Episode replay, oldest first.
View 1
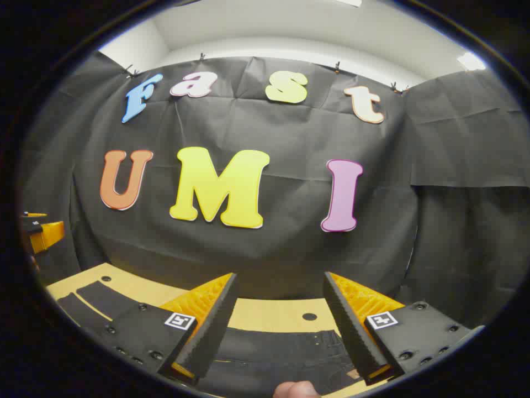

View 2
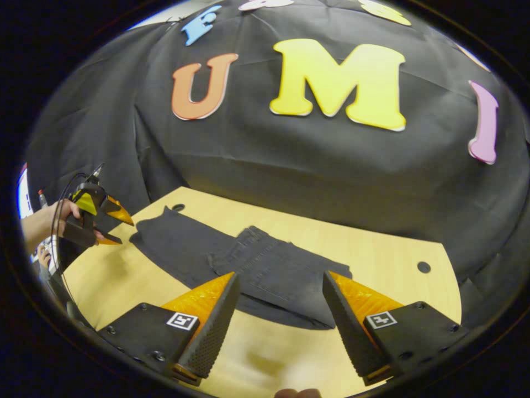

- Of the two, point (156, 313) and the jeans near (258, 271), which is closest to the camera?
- Looking at point (156, 313) and the jeans near (258, 271), what sits nearer the lens is point (156, 313).
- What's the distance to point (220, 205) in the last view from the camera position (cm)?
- Point (220, 205) in the last view has a depth from the camera of 65.7 centimeters.
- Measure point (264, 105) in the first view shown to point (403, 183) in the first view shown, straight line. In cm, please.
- The segment joining point (264, 105) in the first view shown and point (403, 183) in the first view shown has a length of 100.3 centimeters.
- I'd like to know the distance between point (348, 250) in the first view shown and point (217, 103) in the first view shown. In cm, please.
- Taking depth into account, point (348, 250) in the first view shown and point (217, 103) in the first view shown are 113.2 centimeters apart.
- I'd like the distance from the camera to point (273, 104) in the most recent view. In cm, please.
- The depth at point (273, 104) in the most recent view is 45.7 centimeters.
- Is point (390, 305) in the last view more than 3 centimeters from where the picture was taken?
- yes
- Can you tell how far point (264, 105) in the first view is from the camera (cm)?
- Point (264, 105) in the first view has a depth from the camera of 88.4 centimeters.
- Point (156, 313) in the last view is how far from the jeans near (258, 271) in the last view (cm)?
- From the jeans near (258, 271) in the last view to point (156, 313) in the last view it is 28.8 centimeters.
